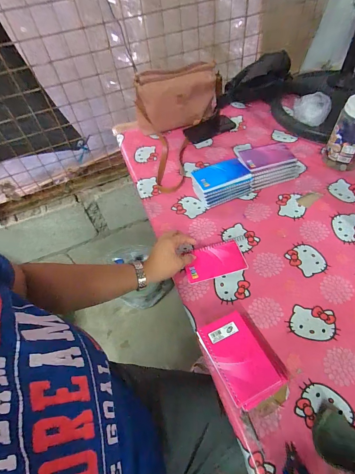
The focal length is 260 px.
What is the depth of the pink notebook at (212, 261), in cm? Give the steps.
Endpoints: (185, 270), (242, 254)
Actual size ≈ 13.2 cm
Size in the image = √((242 - 185)² + (270 - 254)²) = 59 px
Distance from the camera = focal length · actual size / size in the image = 260 · 13.2 / 59 = 58.2 cm
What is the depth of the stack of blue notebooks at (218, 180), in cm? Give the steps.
Endpoints: (194, 191), (250, 172)
Actual size ≈ 15.2 cm
Size in the image = √((250 - 194)² + (191 - 172)²) = 59 px
Distance from the camera = focal length · actual size / size in the image = 260 · 15.2 / 59 = 67.0 cm
